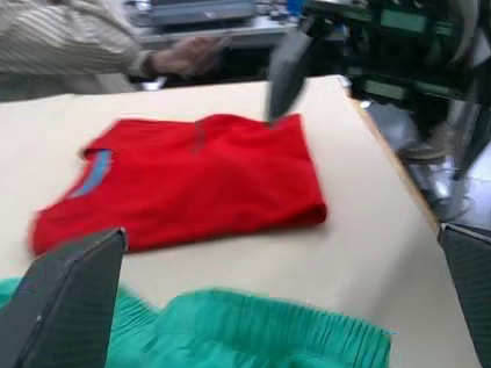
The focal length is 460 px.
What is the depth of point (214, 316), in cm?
23.8
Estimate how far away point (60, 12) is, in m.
0.885
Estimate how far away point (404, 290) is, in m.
0.275
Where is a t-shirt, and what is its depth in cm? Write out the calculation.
Location: (171, 181)
Endpoints: (71, 188), (316, 175)
Size in pixels = sqrt((316 - 71)^2 + (188 - 175)^2) = 245 px
Physical size: about 21.9 cm
Distance from the camera = focal length * physical size / size in pixels = 460 * 21.9 / 245 = 41.1 cm
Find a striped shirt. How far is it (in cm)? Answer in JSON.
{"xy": [21, 47], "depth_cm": 88.1}
